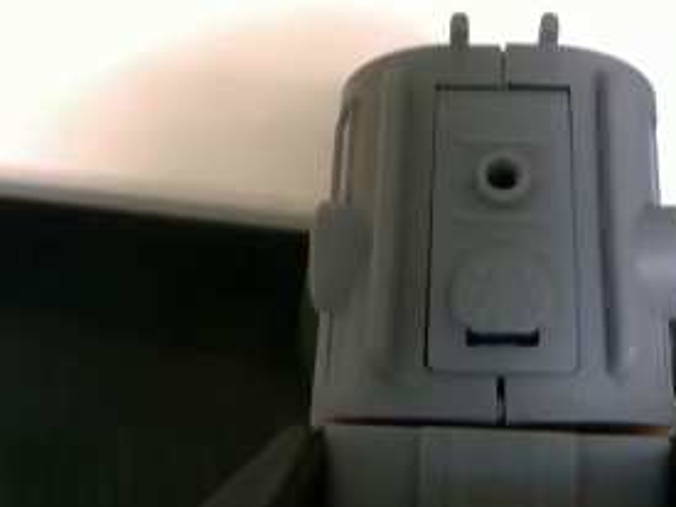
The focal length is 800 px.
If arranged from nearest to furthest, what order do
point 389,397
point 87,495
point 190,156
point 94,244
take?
point 389,397 < point 190,156 < point 87,495 < point 94,244

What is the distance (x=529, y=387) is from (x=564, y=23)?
0.139m

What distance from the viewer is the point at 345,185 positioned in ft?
0.325

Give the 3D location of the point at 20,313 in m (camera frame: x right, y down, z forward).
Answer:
(-0.109, 0.021, 0.297)

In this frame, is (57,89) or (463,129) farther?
(57,89)

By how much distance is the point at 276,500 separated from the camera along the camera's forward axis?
80mm

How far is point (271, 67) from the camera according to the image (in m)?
0.204

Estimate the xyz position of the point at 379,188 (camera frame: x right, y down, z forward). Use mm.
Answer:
(5, -8, 92)

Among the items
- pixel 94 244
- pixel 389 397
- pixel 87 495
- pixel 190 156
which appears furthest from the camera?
pixel 94 244

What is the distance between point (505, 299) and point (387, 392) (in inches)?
0.63

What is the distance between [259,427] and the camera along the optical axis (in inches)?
10.48

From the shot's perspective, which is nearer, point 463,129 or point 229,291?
point 463,129

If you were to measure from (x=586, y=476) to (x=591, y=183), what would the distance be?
0.032 meters

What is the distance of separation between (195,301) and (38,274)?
0.059 m

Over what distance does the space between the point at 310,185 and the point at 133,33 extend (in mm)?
67

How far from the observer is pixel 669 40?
188 mm

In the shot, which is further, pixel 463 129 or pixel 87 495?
pixel 87 495

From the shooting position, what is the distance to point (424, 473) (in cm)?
8.2

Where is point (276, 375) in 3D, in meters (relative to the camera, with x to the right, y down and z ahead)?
(-0.019, 0.040, 0.272)

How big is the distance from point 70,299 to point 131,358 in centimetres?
3.3

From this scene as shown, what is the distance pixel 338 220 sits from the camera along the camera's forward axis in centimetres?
9.5

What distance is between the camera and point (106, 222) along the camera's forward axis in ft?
1.002

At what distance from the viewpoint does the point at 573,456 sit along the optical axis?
8.0 centimetres
